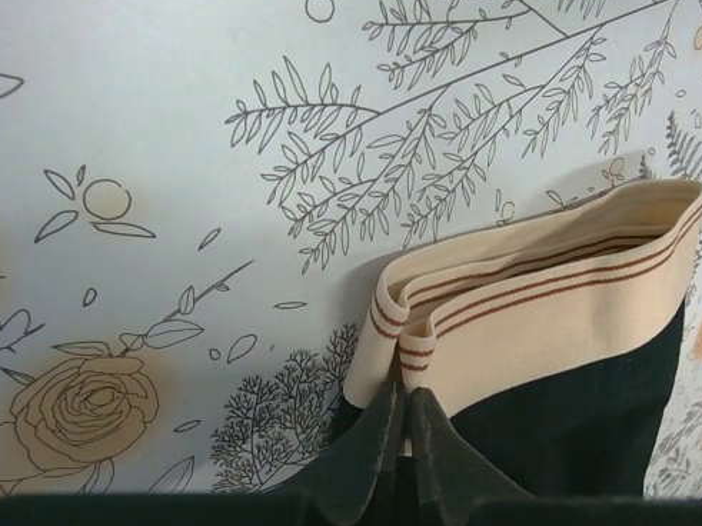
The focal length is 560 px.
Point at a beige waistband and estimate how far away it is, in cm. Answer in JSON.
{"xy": [485, 313], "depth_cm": 16.1}
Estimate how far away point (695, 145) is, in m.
0.229
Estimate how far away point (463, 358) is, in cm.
16.5
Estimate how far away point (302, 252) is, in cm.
13.1
